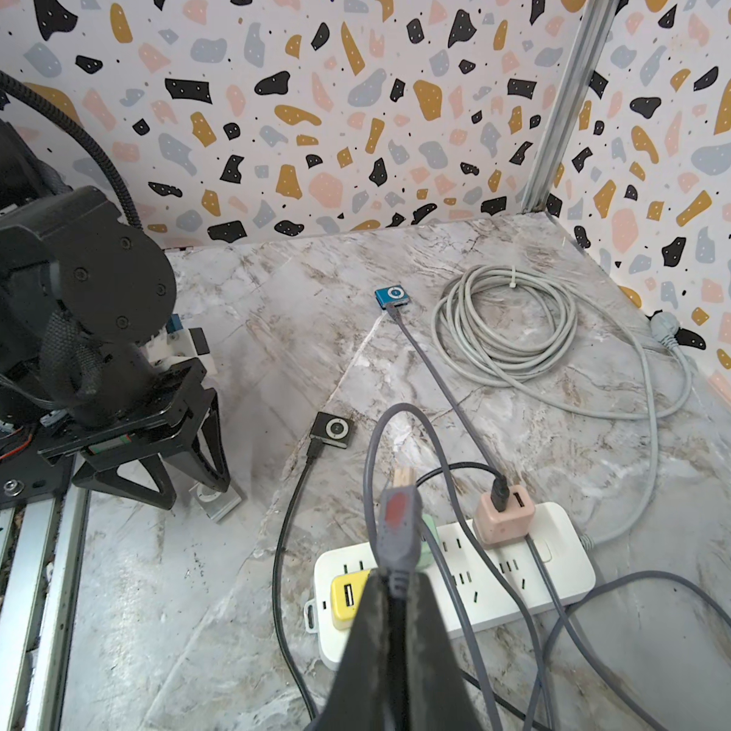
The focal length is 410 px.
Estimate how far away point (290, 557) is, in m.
0.354
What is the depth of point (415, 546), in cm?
9.3
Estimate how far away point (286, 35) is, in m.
0.531
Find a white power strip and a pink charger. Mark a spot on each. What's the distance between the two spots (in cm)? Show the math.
White power strip: pixel (562, 569), depth: about 33.9 cm
Pink charger: pixel (505, 515), depth: about 31.2 cm
Offset across the image: about 7.5 cm
Depth offset = 33.9 - 31.2 = 2.7 cm
Distance = sqrt(offset across the image^2 + depth offset^2) = sqrt(7.5^2 + 2.7^2) = 8.0 cm
